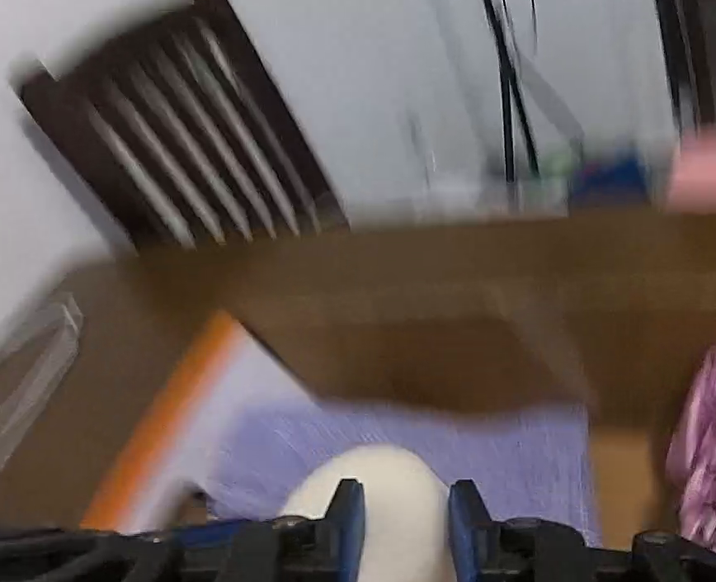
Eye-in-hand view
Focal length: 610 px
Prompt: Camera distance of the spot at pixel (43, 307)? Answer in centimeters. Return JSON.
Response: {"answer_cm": 64.1}

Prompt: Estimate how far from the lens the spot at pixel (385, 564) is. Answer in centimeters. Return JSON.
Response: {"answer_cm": 12.3}

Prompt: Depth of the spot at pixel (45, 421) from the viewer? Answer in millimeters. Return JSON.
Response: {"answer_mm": 445}

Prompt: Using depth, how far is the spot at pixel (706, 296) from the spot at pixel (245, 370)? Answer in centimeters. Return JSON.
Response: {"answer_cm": 20.6}

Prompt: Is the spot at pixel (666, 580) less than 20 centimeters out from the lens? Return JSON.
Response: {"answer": true}

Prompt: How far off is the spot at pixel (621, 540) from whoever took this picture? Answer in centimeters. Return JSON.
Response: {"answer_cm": 19.9}

